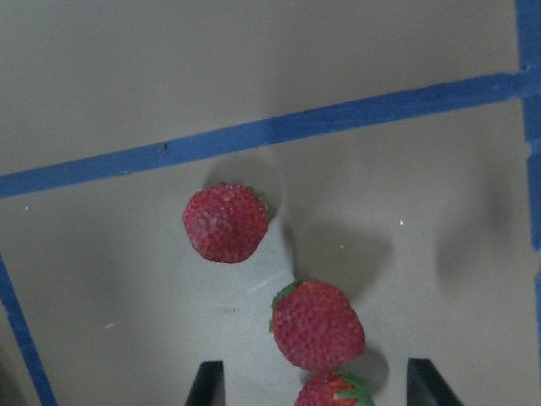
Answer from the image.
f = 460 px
Operator: am I lined up on the strawberry at (225, 219) to within 4.2 cm
Robot: no
